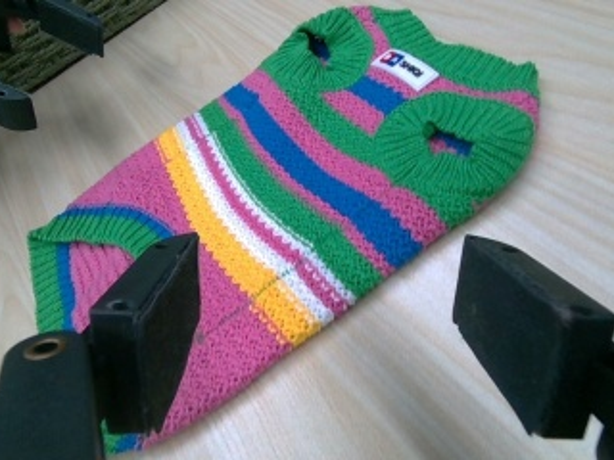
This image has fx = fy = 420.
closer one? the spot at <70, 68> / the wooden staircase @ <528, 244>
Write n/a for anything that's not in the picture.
n/a
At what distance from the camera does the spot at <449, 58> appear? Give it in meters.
Seen from the camera, the spot at <449, 58> lies at a depth of 0.216 metres.
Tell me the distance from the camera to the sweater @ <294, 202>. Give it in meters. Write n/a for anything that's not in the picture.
From the lens, the sweater @ <294, 202> is about 0.192 metres away.
